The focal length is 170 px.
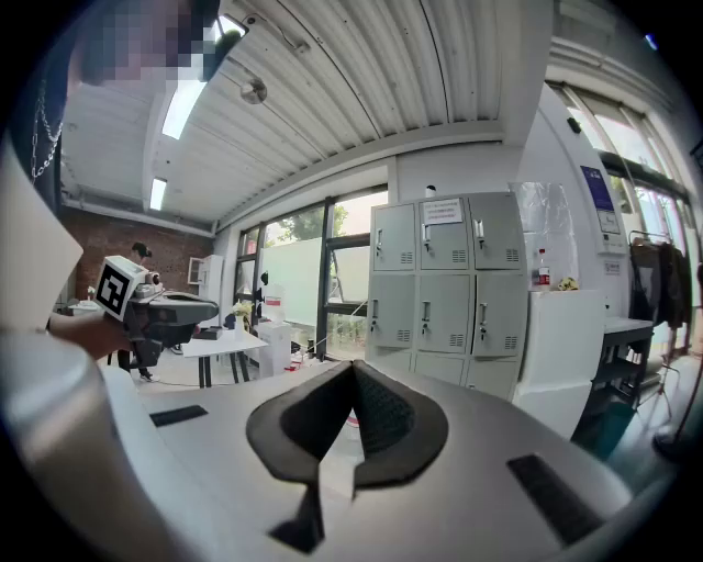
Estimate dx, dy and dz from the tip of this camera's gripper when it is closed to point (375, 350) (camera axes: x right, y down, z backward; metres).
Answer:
(0.146, 0.391, -0.889)

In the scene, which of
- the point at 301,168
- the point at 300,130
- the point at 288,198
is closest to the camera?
the point at 300,130

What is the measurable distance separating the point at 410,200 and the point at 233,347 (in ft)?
5.910

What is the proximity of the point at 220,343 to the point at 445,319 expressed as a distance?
179.6cm

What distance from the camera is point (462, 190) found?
1196 millimetres

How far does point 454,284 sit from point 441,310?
0.508 ft

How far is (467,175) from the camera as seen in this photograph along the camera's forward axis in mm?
1179

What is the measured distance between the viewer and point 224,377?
6.273ft

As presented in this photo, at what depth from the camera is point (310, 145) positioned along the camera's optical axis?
1.627m

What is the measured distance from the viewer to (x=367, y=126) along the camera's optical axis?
4.535 ft

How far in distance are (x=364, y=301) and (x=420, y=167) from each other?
5.208 feet

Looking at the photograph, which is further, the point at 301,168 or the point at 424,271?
the point at 301,168

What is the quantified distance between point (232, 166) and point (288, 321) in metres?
2.501

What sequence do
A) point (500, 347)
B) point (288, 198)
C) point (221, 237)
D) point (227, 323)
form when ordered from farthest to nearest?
point (221, 237) → point (227, 323) → point (288, 198) → point (500, 347)

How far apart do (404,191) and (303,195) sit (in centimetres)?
148.2

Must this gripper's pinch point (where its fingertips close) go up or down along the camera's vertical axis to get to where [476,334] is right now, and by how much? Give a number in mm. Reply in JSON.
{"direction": "down", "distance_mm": 224}

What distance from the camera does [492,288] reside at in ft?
2.319

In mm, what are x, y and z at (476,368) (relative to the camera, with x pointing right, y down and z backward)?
(662, 474, -714)

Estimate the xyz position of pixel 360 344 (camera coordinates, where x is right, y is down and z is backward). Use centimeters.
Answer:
(9.8, 80.5, -201.7)

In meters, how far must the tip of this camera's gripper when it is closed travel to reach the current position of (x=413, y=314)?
0.891

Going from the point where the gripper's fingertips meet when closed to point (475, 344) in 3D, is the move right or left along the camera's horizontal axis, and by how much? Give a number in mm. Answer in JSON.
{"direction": "right", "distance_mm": 635}

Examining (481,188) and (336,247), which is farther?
(336,247)

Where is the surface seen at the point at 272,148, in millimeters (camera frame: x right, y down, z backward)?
(-981, -1617, -1613)

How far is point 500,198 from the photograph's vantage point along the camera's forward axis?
27.96 inches

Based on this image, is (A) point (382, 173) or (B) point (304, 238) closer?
(A) point (382, 173)

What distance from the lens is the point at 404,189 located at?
1467mm

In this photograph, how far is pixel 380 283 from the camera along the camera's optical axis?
0.967 metres
